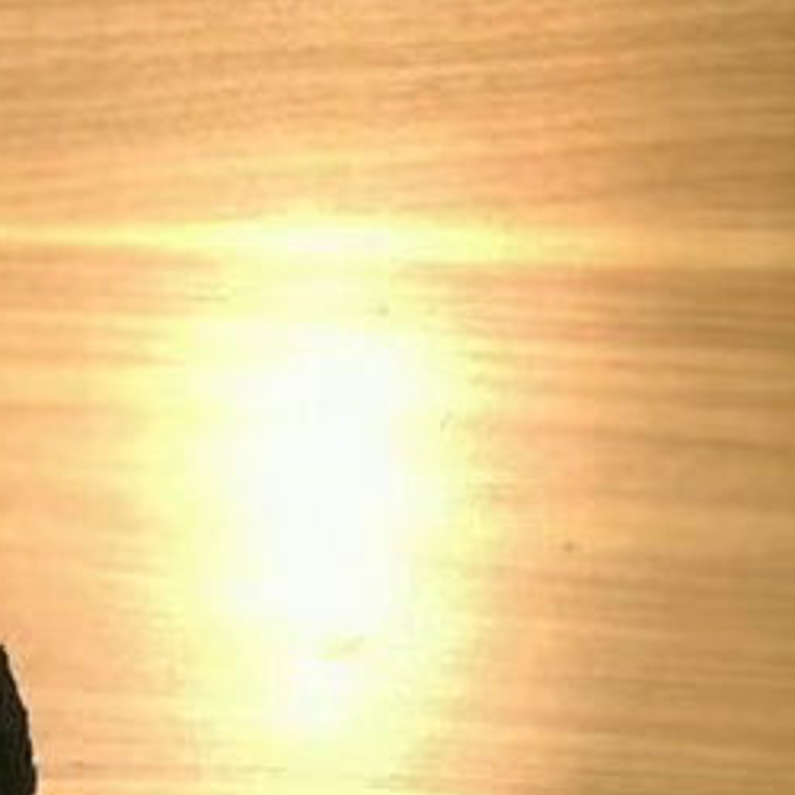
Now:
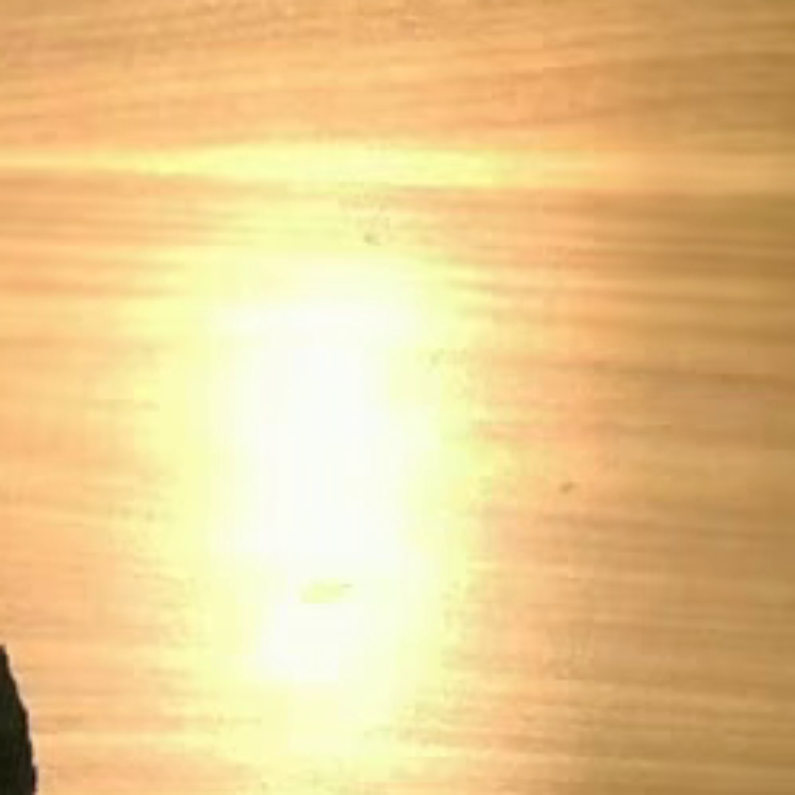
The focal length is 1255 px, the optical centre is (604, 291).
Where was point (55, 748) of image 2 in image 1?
[72, 793]
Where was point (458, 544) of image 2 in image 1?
[464, 601]
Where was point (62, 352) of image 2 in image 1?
[86, 417]
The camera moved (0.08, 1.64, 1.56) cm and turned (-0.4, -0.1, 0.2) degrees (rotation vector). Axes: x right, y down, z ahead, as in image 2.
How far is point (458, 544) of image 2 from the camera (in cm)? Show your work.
Same point in image 1: (464, 601)
Lens distortion: small
With the camera's turn undone = (464, 601) rotated by (0.4, 0.1, -0.2) degrees = (468, 592)
Shift in y = 592 - 544 = 48 px
Pixels from centre = 592 - 291 = 301 px
Depth = (focal length * move down - pixels from centre * move ahead) / shift = (1255 * 1.64 - 301 * 1.56) / 48 = (2058.2 - 469.56) / 48 = 1588.64 / 48 = 33.1 cm
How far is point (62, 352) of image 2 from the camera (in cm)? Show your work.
Same point in image 1: (86, 417)
Lens distortion: small
With the camera's turn undone = (86, 417) rotated by (0.4, 0.1, -0.2) degrees = (89, 410)
Shift in y = 410 - 352 = 58 px
Pixels from centre = 410 - 291 = 119 px
Depth = (focal length * move down - pixels from centre * move ahead) / shift = (1255 * 1.64 - 119 * 1.56) / 58 = (2058.2 - 185.64) / 58 = 1872.56 / 58 = 32.3 cm
